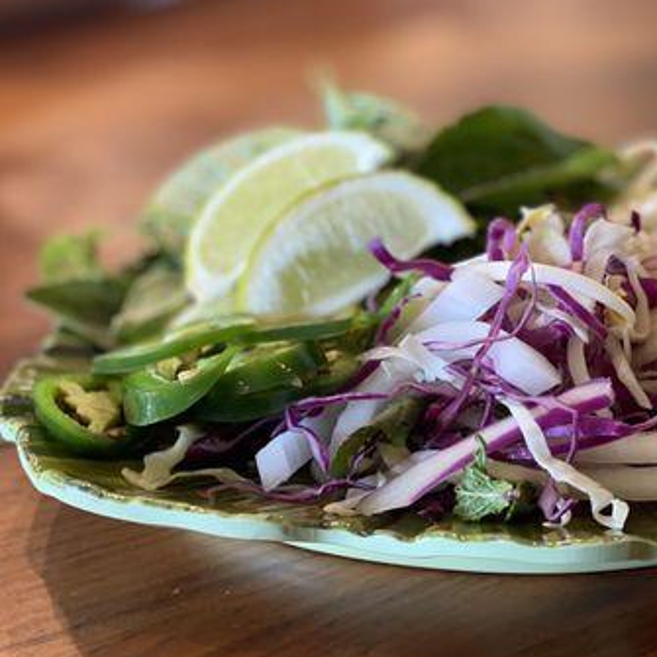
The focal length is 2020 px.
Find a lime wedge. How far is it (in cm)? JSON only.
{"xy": [340, 242], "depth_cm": 47.2}
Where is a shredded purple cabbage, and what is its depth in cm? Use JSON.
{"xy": [408, 263], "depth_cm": 43.4}
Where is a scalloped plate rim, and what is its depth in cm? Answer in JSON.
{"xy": [473, 550], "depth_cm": 37.5}
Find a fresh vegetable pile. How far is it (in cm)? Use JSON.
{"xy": [469, 324], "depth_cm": 41.2}
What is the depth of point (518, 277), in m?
0.414
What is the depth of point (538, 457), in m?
0.390
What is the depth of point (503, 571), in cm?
39.4
